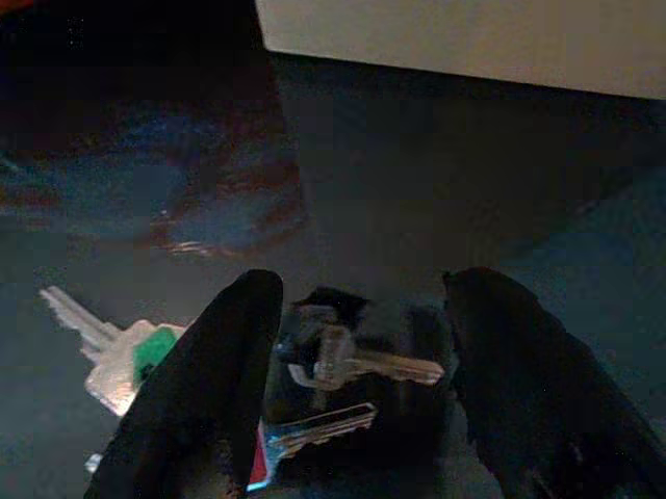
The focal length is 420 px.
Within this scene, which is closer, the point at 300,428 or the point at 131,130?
the point at 300,428

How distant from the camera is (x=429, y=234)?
143 millimetres

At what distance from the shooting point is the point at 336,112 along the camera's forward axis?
6.23 inches

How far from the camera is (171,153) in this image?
6.13 inches

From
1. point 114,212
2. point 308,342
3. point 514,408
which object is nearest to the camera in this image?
point 514,408

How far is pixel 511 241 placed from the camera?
5.60 inches

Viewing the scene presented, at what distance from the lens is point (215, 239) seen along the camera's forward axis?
144 millimetres

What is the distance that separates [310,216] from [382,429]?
0.071 meters

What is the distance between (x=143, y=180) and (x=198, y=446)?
0.386 feet

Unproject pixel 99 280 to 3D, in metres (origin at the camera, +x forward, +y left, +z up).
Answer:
(0.138, 0.077, -0.012)

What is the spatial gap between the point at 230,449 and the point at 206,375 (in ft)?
0.038

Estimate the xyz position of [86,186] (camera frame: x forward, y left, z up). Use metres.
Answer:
(0.151, 0.089, 0.021)

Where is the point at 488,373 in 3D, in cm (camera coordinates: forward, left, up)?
(7.5, -2.8, -2.3)

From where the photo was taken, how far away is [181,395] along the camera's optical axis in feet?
0.204

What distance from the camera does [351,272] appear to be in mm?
138

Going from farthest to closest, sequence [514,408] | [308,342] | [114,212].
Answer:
[114,212], [308,342], [514,408]

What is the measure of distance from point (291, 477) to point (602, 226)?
12.9 centimetres

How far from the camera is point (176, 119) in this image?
0.528 feet

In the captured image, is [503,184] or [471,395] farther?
[503,184]

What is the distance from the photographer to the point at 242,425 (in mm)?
70

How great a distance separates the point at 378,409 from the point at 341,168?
0.081 metres

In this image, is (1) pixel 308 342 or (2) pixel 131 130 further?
(2) pixel 131 130

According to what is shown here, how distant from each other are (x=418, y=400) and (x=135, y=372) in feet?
0.267
